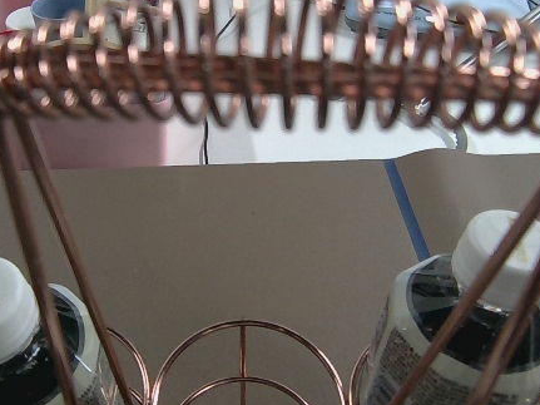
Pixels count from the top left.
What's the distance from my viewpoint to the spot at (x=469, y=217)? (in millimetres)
504 mm, roughly.

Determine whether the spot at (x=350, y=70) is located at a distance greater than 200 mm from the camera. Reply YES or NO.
NO

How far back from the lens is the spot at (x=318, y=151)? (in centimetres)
I'd say 71.2 cm.

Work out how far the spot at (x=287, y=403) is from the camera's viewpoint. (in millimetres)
380 mm from the camera.

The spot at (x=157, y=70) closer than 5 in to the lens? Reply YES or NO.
YES

